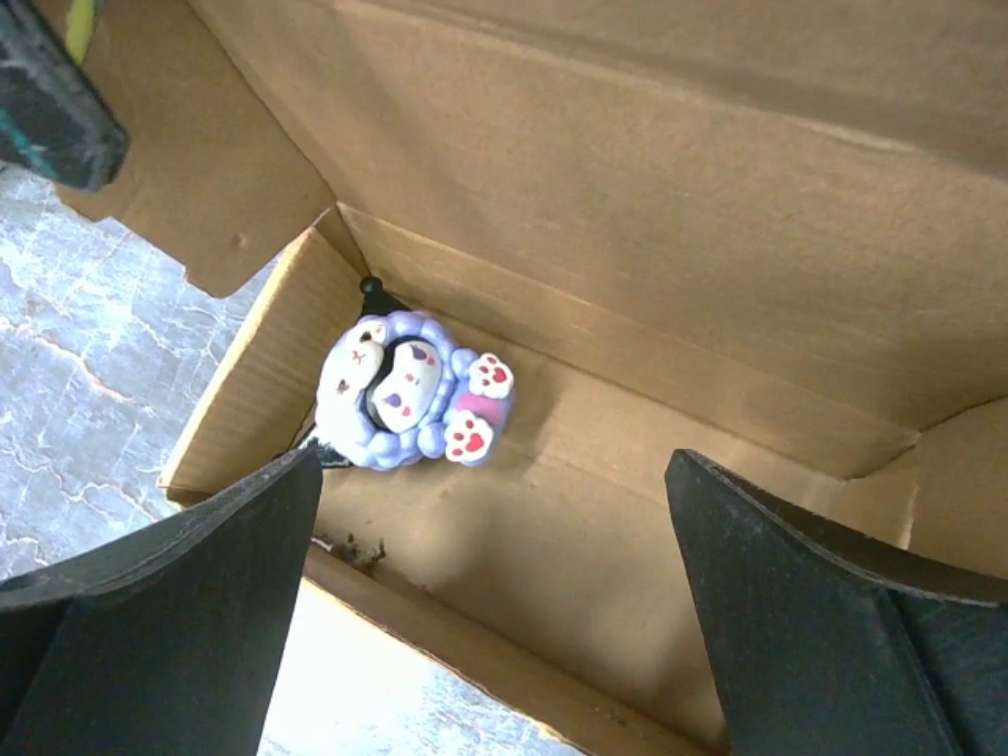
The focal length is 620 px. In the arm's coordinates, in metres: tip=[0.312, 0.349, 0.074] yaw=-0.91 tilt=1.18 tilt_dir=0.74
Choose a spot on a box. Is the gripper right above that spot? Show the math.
Box: pixel (718, 219)
Spot straight below the gripper: (527, 495)
Gap right in the image: about 0.050 m
Gap up in the image: about 0.033 m
Image right, in the arm's axes = (cos(yaw), sin(yaw)) = (cos(-0.91), sin(-0.91)) = (0.614, -0.790)
Image up, in the arm's axes = (-sin(yaw), cos(yaw)) = (0.790, 0.614)
Move = gap right * image right + gap up * image up = 0.050 * (0.614, -0.790) + 0.033 * (0.790, 0.614) = (0.057, -0.019) m
Target = tip + move = (0.312, 0.349) + (0.057, -0.019) = (0.369, 0.330) m
Distance to move = sqrt(0.057^2 + (-0.019)^2) = 0.060 m
Lined up (within 0.02 m)? 0.060 >= 0.02, so no
